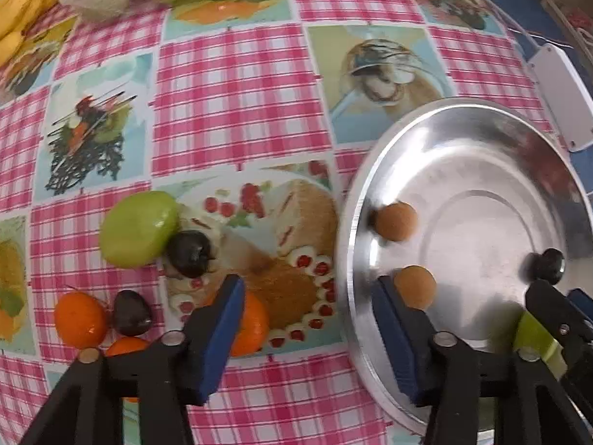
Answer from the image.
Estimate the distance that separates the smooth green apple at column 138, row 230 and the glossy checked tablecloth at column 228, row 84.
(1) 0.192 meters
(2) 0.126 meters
2
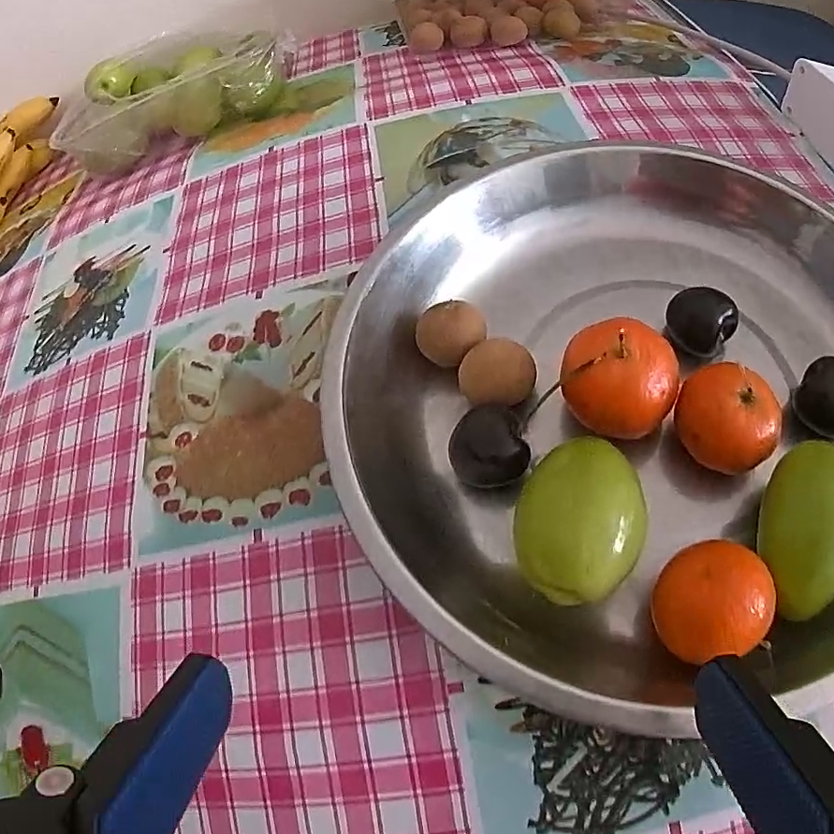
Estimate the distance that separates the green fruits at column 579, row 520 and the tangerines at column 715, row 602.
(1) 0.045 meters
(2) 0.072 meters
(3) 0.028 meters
1
